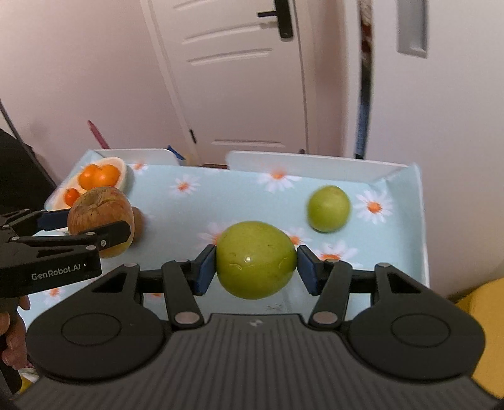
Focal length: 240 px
[request] If a tape measure were stretched from the large brownish apple near (102, 205) to the green apple near (256, 256), which way would it unroll in the image, left or right?
[reply] right
[request] Which way would you flick the large brownish apple near (102, 205), right or left from the camera's view, to widen its gap to the green apple near (256, 256)?
[reply] left
